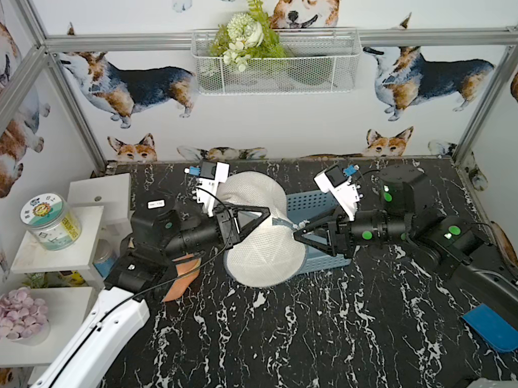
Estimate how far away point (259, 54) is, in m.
0.835
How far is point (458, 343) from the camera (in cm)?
86.2
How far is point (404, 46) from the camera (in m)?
0.994
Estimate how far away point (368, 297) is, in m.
0.937
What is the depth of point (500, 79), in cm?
103.0
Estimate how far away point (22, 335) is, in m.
0.639
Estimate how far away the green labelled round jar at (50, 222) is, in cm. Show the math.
True size ≈ 9.9 cm
Edges: (31, 240), (68, 203)
Size in pixels = √((68 − 31)² + (240 − 203)²) = 52 px
Focal length ≈ 380 px
Depth = focal length × true size / size in pixels = 380 × 9.9 / 52 = 72.3 cm
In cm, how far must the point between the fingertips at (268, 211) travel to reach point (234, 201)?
6.3
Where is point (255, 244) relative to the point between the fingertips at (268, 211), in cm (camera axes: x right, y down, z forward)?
-2.4, 5.9, 1.4
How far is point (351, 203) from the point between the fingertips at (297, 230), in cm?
11.1
